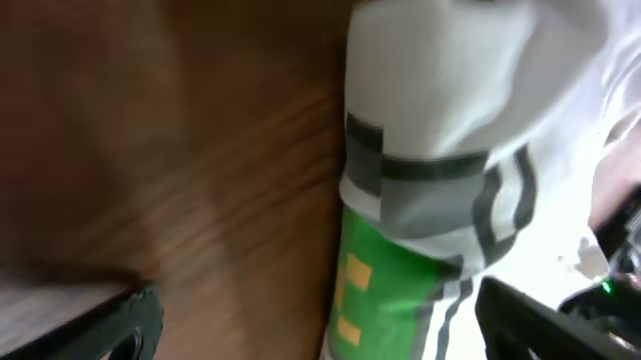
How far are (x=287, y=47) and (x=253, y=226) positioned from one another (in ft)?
0.193

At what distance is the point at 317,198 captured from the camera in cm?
12.3

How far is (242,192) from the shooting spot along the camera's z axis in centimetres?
10.5

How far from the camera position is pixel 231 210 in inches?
4.13

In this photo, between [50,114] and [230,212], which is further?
[230,212]

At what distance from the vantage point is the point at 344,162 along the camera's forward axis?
0.407 feet

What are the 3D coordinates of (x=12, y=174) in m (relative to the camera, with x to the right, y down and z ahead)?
(-0.068, -0.001, 0.071)

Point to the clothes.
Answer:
(451, 111)

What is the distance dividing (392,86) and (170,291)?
0.301ft

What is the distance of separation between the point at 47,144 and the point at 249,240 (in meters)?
0.062

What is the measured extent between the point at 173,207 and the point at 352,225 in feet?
0.196

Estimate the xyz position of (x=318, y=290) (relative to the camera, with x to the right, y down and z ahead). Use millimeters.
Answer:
(-1, 48, 142)

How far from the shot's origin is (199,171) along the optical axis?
9.5cm

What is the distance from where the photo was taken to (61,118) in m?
0.073

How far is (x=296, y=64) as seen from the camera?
0.326 ft

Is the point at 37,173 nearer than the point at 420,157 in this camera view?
Yes

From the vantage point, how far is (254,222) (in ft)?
0.365

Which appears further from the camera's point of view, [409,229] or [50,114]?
[409,229]
